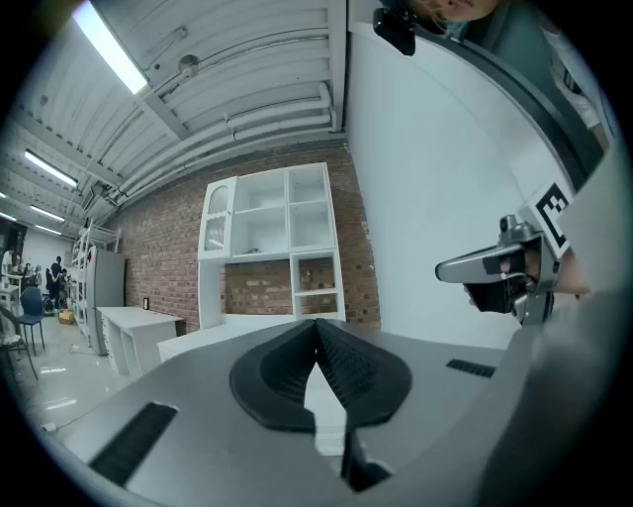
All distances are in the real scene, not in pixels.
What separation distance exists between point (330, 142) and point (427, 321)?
72.34 inches

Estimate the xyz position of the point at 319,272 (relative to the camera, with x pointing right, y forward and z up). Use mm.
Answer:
(37, 1189, -190)

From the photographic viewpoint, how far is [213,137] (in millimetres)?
1282

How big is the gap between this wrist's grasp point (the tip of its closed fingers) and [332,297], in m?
1.095

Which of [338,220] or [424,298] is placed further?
[338,220]

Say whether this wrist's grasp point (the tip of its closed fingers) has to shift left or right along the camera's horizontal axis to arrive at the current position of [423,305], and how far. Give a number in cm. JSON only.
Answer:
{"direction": "right", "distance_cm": 49.7}

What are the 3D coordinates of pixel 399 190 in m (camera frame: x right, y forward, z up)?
(0.454, 0.717, 0.318)

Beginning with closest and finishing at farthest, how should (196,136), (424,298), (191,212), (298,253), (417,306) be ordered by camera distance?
1. (424,298)
2. (417,306)
3. (298,253)
4. (196,136)
5. (191,212)

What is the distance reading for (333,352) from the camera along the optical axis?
85mm

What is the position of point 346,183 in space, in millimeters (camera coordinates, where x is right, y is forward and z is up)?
(299, 1345, 629)

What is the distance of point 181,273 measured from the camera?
127.6 cm

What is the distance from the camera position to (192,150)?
50.26 inches

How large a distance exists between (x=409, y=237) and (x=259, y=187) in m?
1.205

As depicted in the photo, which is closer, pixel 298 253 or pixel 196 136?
pixel 298 253

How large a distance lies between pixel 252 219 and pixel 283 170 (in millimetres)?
453

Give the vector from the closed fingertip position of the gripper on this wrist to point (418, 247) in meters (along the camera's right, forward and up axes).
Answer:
(0.471, 0.500, 0.064)

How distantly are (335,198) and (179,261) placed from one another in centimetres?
178.4

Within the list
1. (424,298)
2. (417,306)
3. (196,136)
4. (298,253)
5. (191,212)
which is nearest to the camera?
(424,298)

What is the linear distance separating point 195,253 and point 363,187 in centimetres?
177.7

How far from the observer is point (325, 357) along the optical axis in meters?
0.092

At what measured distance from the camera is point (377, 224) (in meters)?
1.058

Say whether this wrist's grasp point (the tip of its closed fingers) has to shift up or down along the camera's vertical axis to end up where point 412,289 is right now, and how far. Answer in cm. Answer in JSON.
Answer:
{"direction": "down", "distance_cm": 15.4}

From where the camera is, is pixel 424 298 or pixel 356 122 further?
pixel 356 122

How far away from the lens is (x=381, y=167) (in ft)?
2.847

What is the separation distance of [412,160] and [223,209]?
1.237 meters

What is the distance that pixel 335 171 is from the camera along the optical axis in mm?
1381

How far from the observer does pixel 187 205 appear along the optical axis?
1.441 metres
